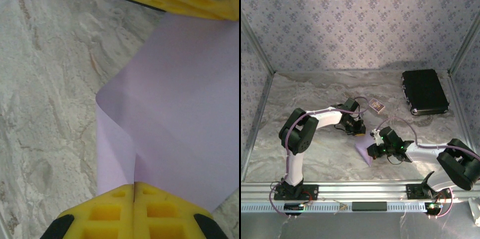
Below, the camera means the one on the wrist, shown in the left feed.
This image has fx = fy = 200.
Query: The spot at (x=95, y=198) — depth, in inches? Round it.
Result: roughly 3 in
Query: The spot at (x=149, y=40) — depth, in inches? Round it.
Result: roughly 5 in
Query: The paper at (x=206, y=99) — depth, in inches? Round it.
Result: roughly 4 in
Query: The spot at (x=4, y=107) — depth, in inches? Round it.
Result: roughly 9 in
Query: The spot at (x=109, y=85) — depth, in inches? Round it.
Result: roughly 6 in
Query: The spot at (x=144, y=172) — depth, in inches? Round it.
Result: roughly 4 in
